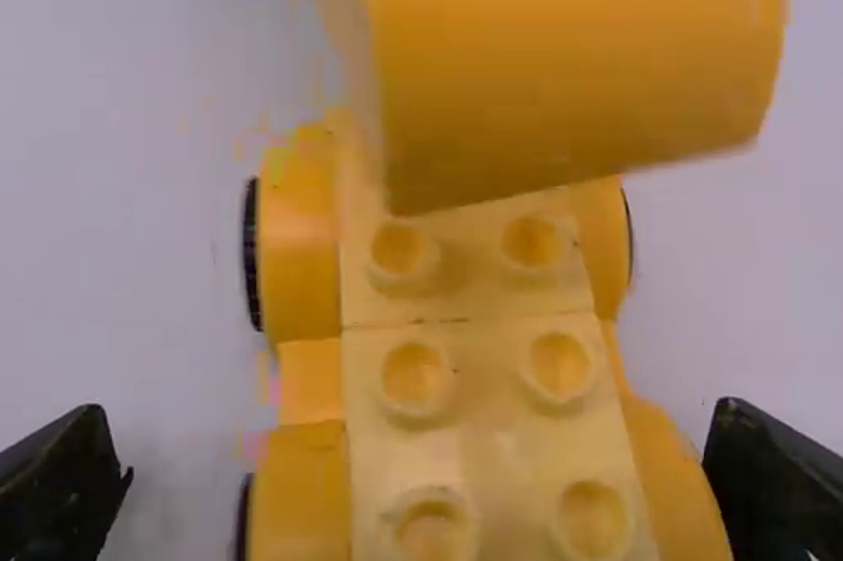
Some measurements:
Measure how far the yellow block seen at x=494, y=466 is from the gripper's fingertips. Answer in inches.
1.1 inches
